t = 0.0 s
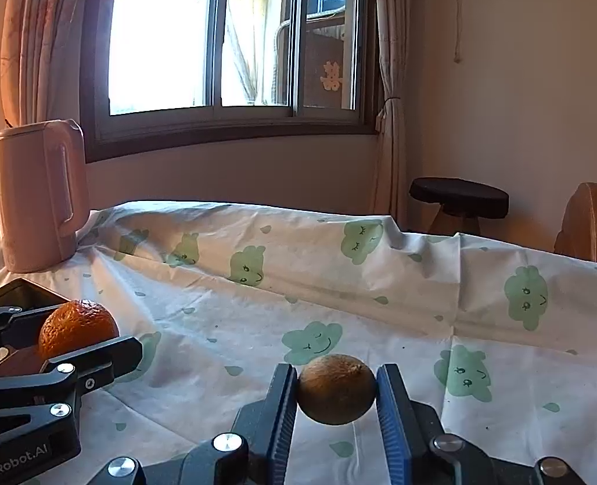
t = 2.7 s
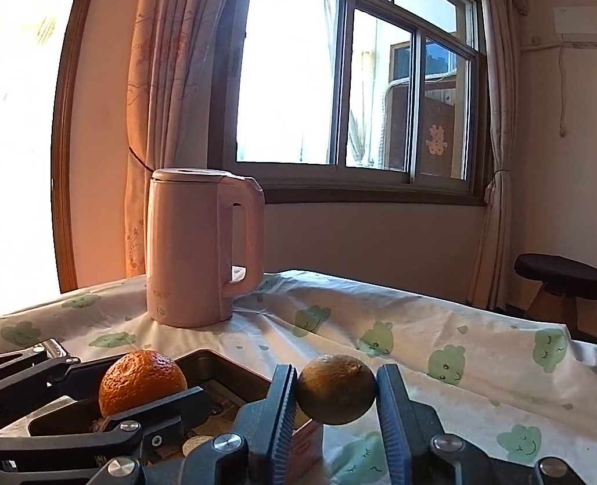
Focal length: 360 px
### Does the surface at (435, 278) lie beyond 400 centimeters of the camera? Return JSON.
{"value": false}

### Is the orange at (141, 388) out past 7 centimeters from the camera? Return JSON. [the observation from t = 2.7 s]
{"value": true}

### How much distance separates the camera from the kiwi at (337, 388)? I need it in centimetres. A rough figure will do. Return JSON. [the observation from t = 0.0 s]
{"value_cm": 10}

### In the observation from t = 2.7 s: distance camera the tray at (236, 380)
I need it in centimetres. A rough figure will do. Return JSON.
{"value_cm": 31}

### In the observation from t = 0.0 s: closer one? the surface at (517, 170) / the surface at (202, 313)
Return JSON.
{"value": "surface at (202, 313)"}

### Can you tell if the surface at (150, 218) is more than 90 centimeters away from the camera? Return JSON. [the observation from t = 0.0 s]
{"value": false}

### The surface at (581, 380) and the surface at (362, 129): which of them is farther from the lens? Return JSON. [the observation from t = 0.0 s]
{"value": "surface at (362, 129)"}

